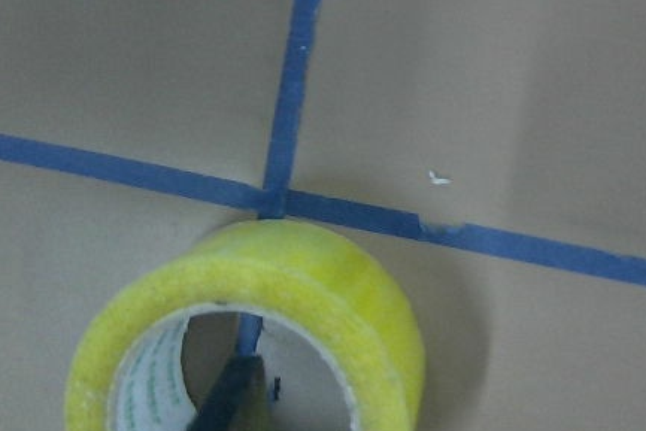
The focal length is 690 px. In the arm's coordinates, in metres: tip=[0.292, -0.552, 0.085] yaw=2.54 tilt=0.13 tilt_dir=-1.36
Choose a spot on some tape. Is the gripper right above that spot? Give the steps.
Tape: pixel (320, 293)
Where the gripper would land: (480, 278)
Error right in the image ≈ -0.046 m
Error up in the image ≈ 0.007 m (measured parallel to the ground, though from here the point appears below the landing spot)
Image right, in the arm's axes = (cos(yaw), sin(yaw)) = (cos(2.54), sin(2.54)) = (-0.824, 0.566)
Image up, in the arm's axes = (-sin(yaw), cos(yaw)) = (-0.566, -0.824)
Move = error right × image right + error up × image up = -0.046 × (-0.824, 0.566) + 0.007 × (-0.566, -0.824) = (0.034, -0.032) m
Goal = tip + move = (0.292, -0.552) + (0.034, -0.032) = (0.326, -0.584) m
Distance to move = √(0.034² + (-0.032)²) = 0.047 m
Lined up (within 0.02 m)? 0.047 ≥ 0.02, so no
